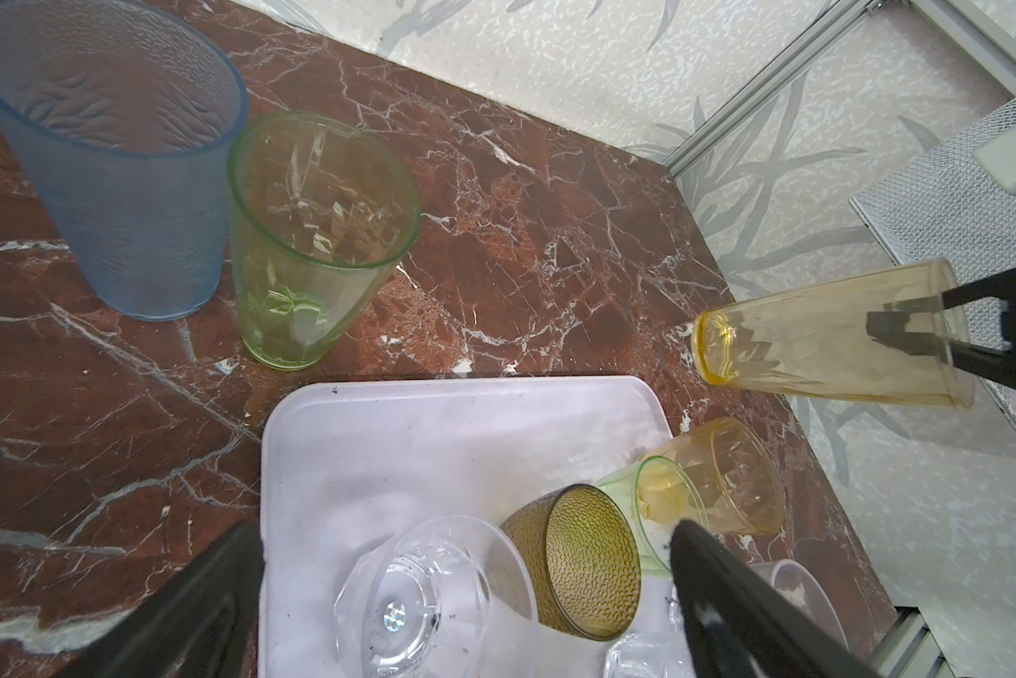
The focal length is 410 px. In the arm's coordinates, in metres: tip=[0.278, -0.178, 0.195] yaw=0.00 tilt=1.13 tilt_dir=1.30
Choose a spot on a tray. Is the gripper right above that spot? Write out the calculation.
Tray: pixel (378, 456)
Spot straight below the gripper: (308, 580)
Offset right in the picture ~ 0.031 m
Offset up in the picture ~ 0.068 m
Picture right, in the arm's axes = (cos(yaw), sin(yaw)) = (cos(0.00), sin(0.00)) = (1.000, 0.000)
Picture up, in the arm's axes = (-sin(yaw), cos(yaw)) = (0.000, 1.000)
Move = offset right * picture right + offset up * picture up = 0.031 * (1.000, 0.000) + 0.068 * (0.000, 1.000) = (0.031, 0.068) m
New position = tip + move = (0.278, -0.178) + (0.031, 0.068) = (0.309, -0.110) m
Distance to move = sqrt(0.031**2 + 0.068**2) = 0.075 m
Lined up (within 0.02 m)? 0.075 >= 0.02, so no
